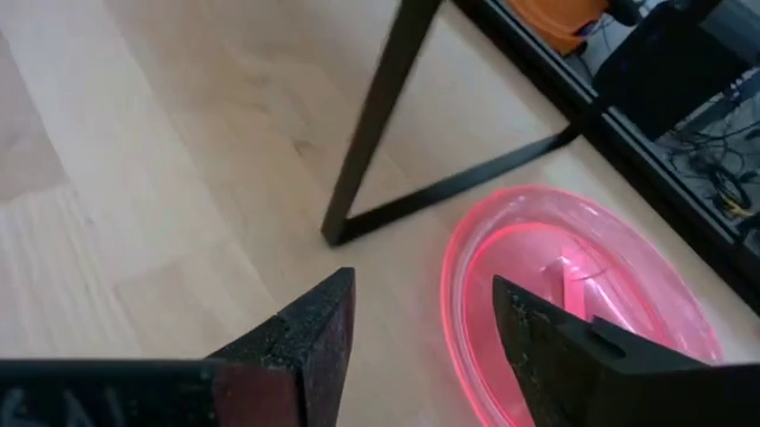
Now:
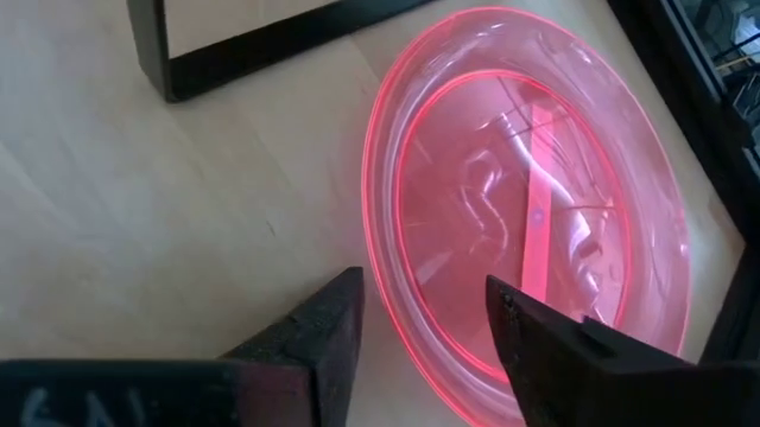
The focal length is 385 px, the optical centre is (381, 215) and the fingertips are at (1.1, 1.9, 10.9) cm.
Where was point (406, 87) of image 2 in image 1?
[468, 238]
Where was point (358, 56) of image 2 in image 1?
[436, 221]
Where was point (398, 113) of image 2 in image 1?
[463, 253]
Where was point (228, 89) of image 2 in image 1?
[363, 239]
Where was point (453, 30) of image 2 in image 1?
[498, 201]
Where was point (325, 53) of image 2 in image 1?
[417, 218]
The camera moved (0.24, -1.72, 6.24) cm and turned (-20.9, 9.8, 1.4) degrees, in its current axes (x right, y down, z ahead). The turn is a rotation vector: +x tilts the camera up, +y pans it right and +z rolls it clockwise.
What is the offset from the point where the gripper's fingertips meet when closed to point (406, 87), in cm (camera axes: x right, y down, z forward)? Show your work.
Match in image 1: (468, 238)
Lens distortion: small
Without the rotation = (468, 238) rotated by (20.9, -9.8, -1.4) degrees = (401, 93)
Disparity in y = 93 - 87 = 6 px, too small to triangulate
Depth ~ 12.6 cm
Right of the camera = (x - centre x) * depth / focal length = (406 - 381) * 12.6 / 385 = 0.8 cm
Down from the camera = (y - centre y) * depth / focal length = (87 - 215) * 12.6 / 385 = -4.2 cm
Offset = (right, down, depth) - fingertips = (0.8, -4.2, 12.6) - (1.1, 1.9, 10.9) = (-0.3, -6.1, 1.7) cm
Would closing now pinch that exact spot? no
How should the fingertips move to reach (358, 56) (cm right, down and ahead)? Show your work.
Match in image 1: (436, 221)
Lens distortion: small, but the shift is too small to rely on once the turn is undone
Depth ~ 12.2 cm
Right of the camera = (x - centre x) * depth / focal length = (358 - 381) * 12.2 / 385 = -0.7 cm
Down from the camera = (y - centre y) * depth / focal length = (56 - 215) * 12.2 / 385 = -5.0 cm
Offset = (right, down, depth) - fingertips = (-0.7, -5.0, 12.2) - (1.1, 1.9, 10.9) = (-1.8, -6.9, 1.3) cm
Would closing now pinch that exact spot? no
